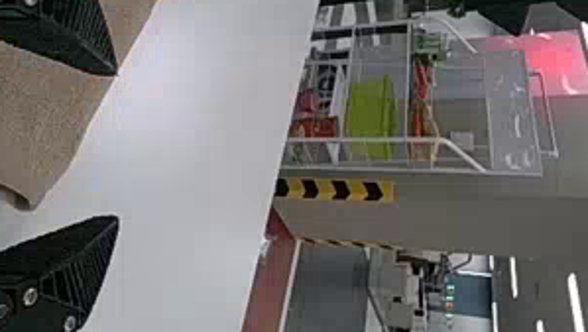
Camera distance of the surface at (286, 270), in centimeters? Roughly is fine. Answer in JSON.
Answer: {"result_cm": 323}
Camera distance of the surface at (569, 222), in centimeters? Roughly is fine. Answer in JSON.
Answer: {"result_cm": 235}
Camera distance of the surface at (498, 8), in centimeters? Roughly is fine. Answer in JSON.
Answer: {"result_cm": 226}
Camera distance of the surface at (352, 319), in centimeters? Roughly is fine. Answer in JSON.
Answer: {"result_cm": 570}
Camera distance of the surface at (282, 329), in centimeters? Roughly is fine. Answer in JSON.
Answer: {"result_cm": 317}
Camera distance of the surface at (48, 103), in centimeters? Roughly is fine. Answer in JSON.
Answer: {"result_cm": 29}
